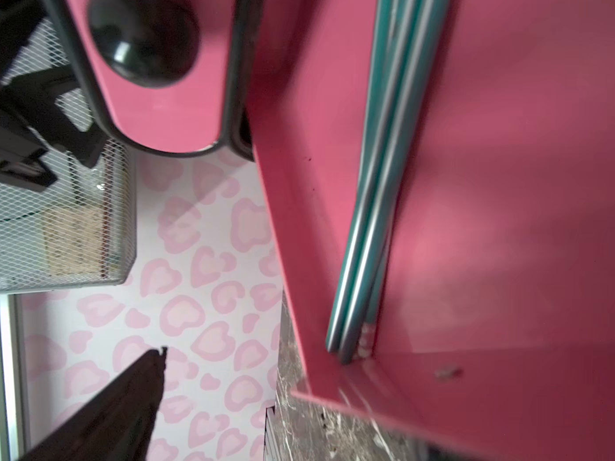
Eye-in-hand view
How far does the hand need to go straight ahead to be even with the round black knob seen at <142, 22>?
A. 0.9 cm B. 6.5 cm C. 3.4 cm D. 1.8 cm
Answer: C. 3.4 cm
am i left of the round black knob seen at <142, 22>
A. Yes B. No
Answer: B. No
